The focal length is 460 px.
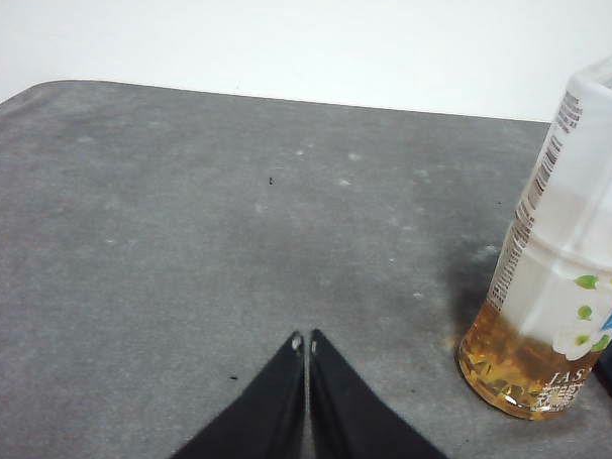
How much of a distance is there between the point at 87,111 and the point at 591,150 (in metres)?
0.570

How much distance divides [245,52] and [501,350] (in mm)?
553

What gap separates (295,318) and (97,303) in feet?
0.423

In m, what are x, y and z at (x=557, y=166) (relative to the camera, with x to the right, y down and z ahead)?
(0.109, -0.027, 0.199)

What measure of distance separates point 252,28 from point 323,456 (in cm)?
63.6

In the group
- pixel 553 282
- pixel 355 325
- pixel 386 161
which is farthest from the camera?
pixel 386 161

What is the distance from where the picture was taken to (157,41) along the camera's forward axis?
649 mm

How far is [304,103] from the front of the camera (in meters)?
0.697

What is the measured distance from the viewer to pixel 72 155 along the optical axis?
47.5cm

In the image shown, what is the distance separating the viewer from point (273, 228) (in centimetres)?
39.4

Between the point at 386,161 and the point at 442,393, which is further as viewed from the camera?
the point at 386,161

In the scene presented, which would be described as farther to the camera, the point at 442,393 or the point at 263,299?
the point at 263,299

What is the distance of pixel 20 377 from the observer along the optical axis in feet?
0.808

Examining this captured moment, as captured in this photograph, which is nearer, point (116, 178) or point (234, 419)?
point (234, 419)

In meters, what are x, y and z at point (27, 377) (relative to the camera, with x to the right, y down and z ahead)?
(-0.149, 0.080, 0.247)

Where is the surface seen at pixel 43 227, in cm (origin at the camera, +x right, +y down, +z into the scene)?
(-20.7, -0.2, 36.5)

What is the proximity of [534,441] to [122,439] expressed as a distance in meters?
0.211

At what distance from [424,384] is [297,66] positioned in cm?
52.5

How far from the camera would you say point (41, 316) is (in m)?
0.286

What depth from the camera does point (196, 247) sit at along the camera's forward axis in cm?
36.1

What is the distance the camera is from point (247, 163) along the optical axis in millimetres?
497

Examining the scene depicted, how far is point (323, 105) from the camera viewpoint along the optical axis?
2.284ft

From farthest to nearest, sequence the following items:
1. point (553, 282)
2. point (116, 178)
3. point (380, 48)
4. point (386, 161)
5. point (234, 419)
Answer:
point (380, 48) → point (386, 161) → point (116, 178) → point (553, 282) → point (234, 419)
